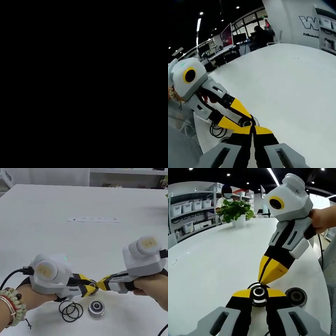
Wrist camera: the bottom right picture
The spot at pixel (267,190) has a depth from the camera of 439.3 cm.
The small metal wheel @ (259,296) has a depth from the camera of 11.4 cm.
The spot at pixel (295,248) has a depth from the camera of 9.7 cm.
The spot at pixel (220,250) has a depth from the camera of 32.6 cm.
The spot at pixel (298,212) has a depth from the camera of 9.7 cm.
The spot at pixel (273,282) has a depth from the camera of 15.8 cm.
